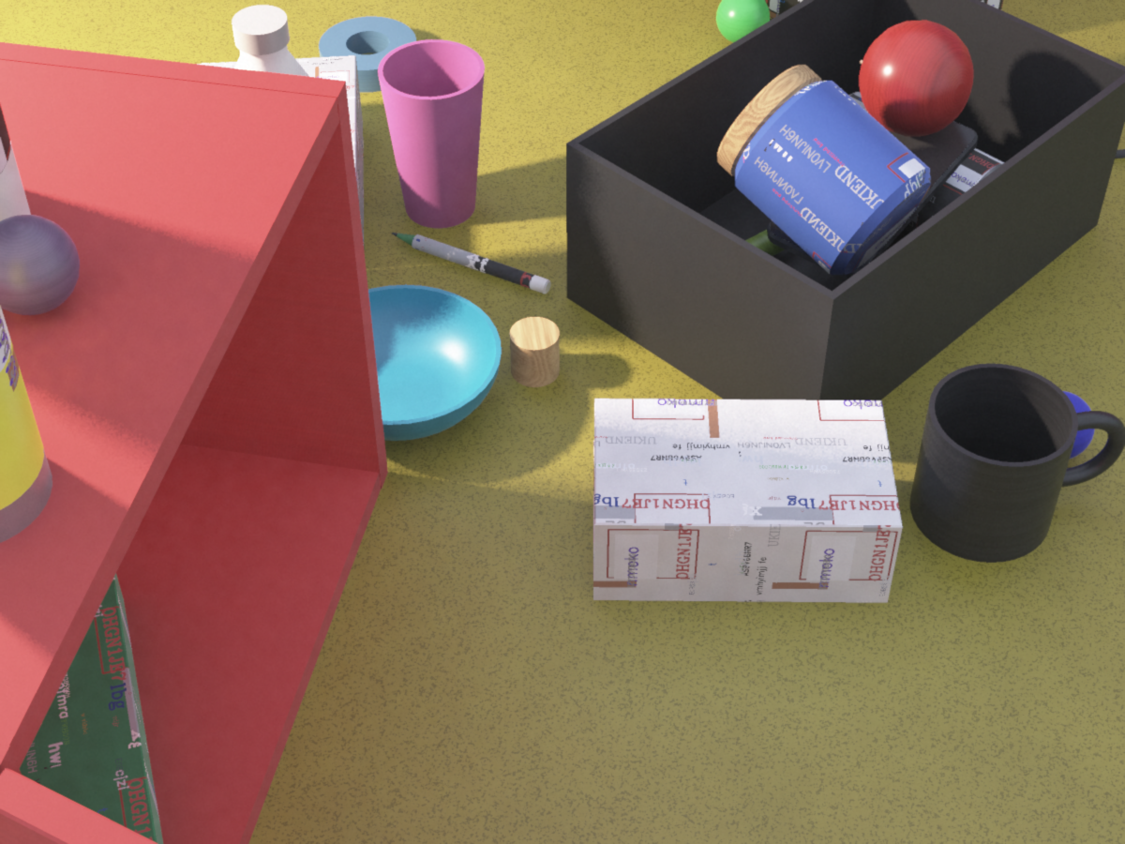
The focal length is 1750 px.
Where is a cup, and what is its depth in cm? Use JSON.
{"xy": [435, 127], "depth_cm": 110.1}
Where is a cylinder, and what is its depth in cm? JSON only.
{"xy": [534, 352], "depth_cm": 103.9}
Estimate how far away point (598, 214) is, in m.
1.05
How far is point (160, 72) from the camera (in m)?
0.83
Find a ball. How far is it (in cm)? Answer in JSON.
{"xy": [741, 17], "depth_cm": 129.4}
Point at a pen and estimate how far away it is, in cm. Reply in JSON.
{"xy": [476, 262], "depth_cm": 113.0}
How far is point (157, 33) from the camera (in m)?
1.34
